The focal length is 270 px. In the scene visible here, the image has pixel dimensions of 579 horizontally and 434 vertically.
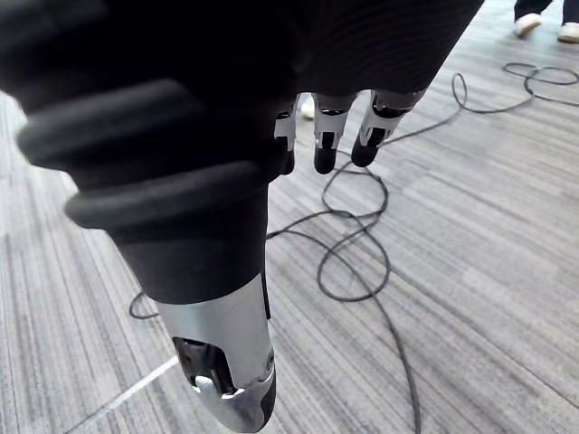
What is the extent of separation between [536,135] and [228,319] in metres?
0.995

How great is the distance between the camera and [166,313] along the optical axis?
2.50 inches

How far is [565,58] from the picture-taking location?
3.466 feet

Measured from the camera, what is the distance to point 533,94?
88.2 centimetres

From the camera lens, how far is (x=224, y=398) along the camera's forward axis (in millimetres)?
71

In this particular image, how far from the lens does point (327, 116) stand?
15.4cm

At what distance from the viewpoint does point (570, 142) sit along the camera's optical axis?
2.222 feet

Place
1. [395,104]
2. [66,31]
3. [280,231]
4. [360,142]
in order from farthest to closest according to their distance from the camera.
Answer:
[280,231] > [360,142] > [395,104] > [66,31]

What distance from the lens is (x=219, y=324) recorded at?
0.207 feet

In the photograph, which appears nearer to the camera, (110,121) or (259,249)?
(110,121)

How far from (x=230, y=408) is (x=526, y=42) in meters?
1.856

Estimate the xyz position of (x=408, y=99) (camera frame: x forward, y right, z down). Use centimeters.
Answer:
(11.7, 5.4, -5.5)

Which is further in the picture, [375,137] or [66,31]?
[375,137]

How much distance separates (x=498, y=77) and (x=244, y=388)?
1373 millimetres

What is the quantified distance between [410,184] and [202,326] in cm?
68.9

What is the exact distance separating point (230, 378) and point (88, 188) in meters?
0.054

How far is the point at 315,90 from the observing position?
83mm

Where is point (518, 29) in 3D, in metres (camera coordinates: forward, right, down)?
(1.296, 1.159, -0.967)

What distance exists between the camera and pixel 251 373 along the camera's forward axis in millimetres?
74

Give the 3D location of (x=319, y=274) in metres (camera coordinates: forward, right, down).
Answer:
(0.512, 0.071, 0.089)

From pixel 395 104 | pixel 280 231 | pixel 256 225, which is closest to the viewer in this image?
pixel 256 225

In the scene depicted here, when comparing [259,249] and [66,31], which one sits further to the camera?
[259,249]

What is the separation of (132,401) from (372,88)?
497 millimetres
